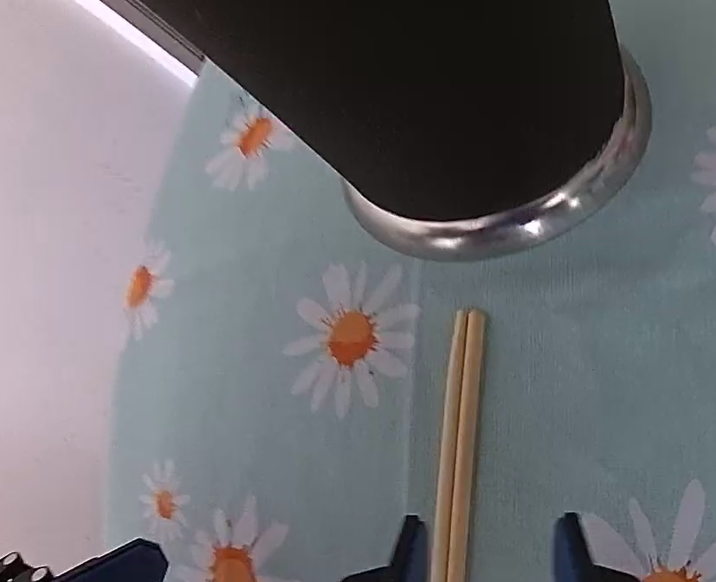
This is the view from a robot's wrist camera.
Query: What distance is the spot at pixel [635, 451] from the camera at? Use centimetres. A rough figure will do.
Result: Approximately 12 centimetres
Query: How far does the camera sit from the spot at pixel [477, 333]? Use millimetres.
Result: Approximately 158 millimetres
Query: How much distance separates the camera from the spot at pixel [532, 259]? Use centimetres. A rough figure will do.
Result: Approximately 16 centimetres
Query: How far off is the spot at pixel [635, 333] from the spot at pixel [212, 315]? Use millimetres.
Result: Approximately 171 millimetres
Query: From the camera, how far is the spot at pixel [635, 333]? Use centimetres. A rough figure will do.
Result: Approximately 13 centimetres
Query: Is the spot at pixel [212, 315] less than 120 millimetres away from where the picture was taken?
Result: No
